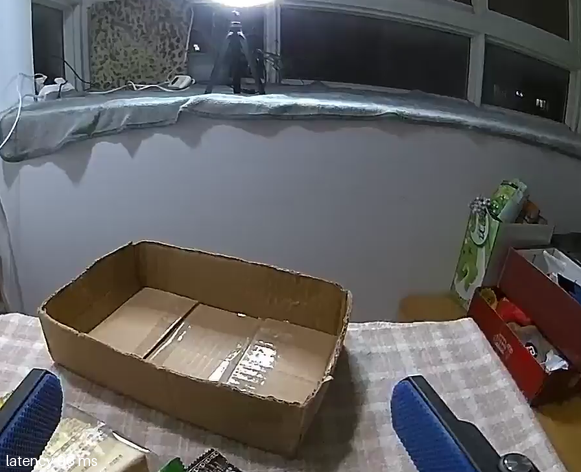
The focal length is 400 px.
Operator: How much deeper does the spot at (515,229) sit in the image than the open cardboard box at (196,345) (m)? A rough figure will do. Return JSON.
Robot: {"result_m": 0.43}
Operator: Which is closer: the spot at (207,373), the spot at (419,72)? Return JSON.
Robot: {"result": "spot at (207,373)"}
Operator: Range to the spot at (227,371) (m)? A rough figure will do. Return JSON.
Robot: {"result_m": 0.34}
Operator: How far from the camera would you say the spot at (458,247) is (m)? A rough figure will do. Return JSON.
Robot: {"result_m": 0.93}
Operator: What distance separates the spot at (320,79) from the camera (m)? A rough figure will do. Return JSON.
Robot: {"result_m": 1.46}
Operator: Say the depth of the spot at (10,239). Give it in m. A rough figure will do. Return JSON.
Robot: {"result_m": 0.75}
